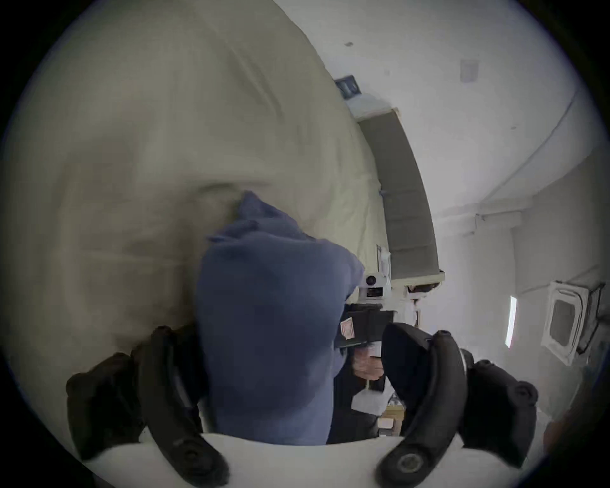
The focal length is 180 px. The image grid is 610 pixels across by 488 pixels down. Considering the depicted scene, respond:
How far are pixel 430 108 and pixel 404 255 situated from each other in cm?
119.3

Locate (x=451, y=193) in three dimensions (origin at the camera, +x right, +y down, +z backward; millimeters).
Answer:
(2646, -942, -2488)

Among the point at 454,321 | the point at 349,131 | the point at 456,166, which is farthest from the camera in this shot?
the point at 454,321

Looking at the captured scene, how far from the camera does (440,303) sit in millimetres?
2966

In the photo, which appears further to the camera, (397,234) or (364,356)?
(397,234)

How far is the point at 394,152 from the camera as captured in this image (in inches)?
36.51

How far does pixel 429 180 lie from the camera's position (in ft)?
6.96

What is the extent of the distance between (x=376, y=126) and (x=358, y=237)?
103.1 cm

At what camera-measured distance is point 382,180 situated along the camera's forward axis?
0.94m

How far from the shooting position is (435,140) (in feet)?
4.21

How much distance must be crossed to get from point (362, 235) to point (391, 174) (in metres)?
0.70

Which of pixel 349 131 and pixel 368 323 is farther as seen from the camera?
pixel 349 131

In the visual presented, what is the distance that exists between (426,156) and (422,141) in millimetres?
314

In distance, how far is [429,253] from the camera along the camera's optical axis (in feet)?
2.70

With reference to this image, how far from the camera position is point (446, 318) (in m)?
2.79

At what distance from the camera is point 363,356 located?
23.3cm

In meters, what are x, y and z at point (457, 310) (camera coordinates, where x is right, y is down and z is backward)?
(3.202, 1.387, -2.728)

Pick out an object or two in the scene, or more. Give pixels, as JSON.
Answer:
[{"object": "shirt", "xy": [264, 313]}]
